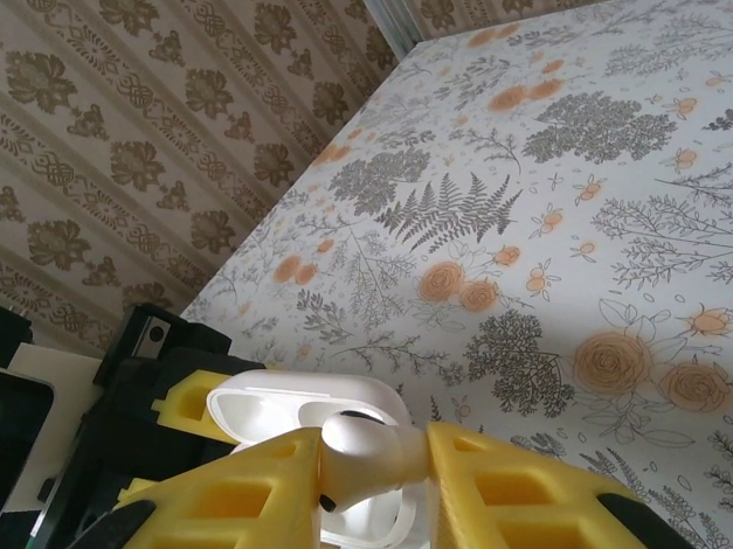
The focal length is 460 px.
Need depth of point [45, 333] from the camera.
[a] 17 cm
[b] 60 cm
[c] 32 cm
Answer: [b]
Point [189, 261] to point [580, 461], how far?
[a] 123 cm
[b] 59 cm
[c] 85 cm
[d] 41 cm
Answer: [b]
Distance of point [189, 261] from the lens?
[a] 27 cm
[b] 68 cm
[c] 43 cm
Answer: [b]
